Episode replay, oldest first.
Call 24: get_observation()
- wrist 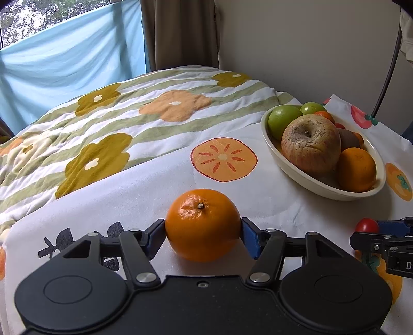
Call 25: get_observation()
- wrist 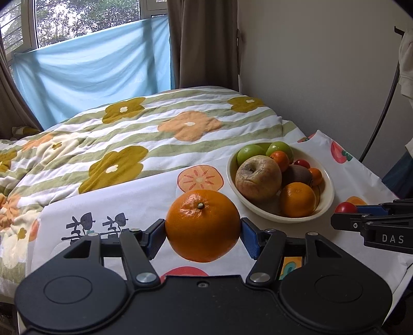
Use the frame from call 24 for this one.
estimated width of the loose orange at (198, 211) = 5cm
